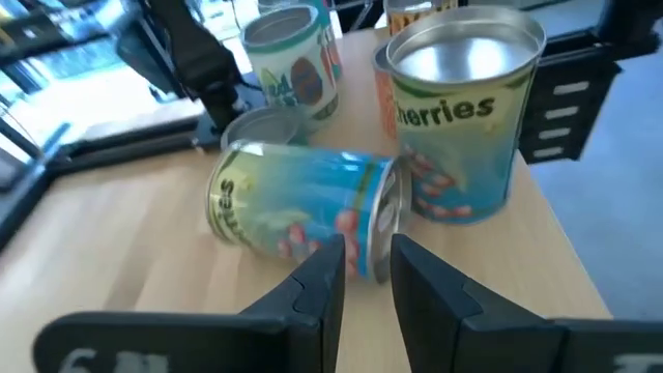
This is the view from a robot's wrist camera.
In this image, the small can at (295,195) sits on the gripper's left.
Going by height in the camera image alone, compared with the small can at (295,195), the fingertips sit lower.
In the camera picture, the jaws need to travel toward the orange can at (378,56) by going up.
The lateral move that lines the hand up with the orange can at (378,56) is 2.2 centimetres to the right.
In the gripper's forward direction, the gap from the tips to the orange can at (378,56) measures 17.1 centimetres.
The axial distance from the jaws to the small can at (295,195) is 6.0 centimetres.
